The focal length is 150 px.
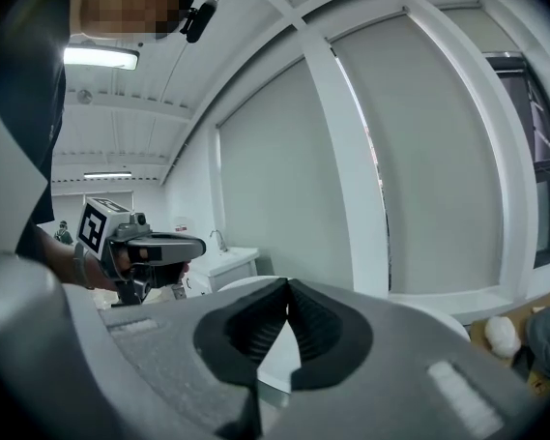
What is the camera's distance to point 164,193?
4501mm

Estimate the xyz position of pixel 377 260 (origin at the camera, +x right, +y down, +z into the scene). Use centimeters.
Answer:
(57.2, 24.0, 71.1)

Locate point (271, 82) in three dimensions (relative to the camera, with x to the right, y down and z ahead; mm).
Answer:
(-67, -1509, 1233)

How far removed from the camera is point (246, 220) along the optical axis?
168.8 centimetres

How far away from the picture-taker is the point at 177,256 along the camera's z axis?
6.96 inches

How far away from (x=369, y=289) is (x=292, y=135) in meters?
1.305

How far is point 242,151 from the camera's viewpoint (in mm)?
1628

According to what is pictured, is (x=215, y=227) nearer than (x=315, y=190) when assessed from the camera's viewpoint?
No

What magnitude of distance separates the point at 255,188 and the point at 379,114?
1.273 metres

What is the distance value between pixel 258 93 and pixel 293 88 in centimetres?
53.1

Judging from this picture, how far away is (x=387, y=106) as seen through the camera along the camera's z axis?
641 millimetres

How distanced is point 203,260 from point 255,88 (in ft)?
7.057

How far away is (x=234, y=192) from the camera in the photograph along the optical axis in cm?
179.3

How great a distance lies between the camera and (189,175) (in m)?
2.454

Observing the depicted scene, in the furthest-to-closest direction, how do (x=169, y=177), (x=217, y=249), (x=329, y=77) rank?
1. (x=169, y=177)
2. (x=217, y=249)
3. (x=329, y=77)

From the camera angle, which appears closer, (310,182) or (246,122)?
(310,182)

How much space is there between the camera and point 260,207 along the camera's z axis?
1.508 meters

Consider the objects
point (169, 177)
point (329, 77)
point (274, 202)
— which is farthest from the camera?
point (169, 177)

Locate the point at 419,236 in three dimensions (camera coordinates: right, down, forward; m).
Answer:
(0.868, 0.119, 0.655)

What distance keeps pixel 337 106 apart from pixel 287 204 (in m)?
0.857

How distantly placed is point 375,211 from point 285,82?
4.836 ft

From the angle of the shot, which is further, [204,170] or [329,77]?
[204,170]

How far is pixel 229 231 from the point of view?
195.0 cm
